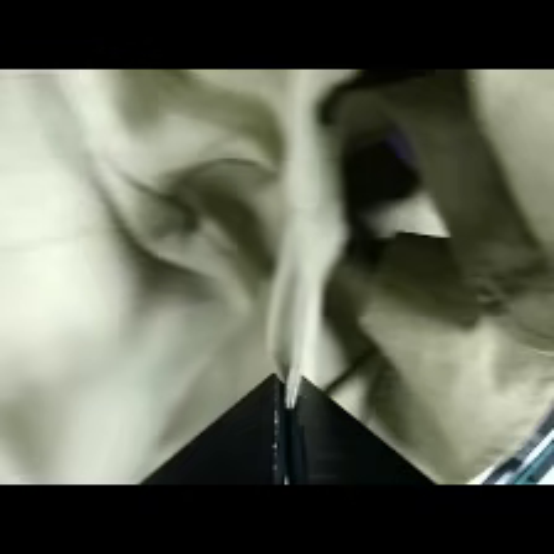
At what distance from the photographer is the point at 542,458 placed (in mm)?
306

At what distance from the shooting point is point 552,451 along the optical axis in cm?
30.8
